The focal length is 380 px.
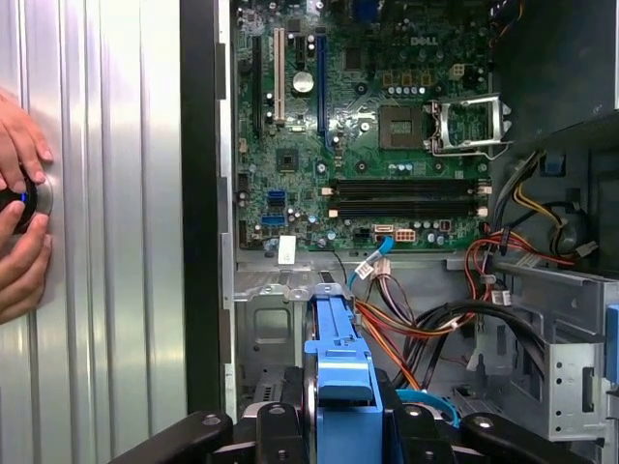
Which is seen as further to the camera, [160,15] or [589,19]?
[160,15]

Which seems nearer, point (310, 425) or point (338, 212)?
point (310, 425)

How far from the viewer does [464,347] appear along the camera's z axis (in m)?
0.397

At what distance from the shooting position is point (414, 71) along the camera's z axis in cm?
36.8

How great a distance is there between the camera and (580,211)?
0.382 meters

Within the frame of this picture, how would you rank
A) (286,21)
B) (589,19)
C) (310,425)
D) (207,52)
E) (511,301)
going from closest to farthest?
(310,425) → (207,52) → (589,19) → (511,301) → (286,21)

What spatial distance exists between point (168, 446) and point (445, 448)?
0.214 ft

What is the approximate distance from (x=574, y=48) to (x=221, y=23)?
0.790 ft

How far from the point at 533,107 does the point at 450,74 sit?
0.290 ft

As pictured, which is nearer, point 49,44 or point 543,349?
point 543,349

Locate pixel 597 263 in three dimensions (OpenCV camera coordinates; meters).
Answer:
(0.282, 0.026, 0.371)

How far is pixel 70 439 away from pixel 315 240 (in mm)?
328

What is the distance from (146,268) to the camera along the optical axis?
1.272 ft

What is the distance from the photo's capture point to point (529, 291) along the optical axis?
31.1cm

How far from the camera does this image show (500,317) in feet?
1.005

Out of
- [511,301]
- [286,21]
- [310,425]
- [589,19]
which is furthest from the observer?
[286,21]

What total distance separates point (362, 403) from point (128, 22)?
41.9cm

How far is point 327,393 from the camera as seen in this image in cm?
11.6

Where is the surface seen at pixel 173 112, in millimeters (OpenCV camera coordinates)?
(-136, -125, 381)

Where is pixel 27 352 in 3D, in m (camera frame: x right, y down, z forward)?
(-0.288, 0.118, 0.387)

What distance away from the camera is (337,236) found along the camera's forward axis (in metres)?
0.373

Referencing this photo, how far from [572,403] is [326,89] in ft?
1.033

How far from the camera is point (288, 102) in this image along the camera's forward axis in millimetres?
368
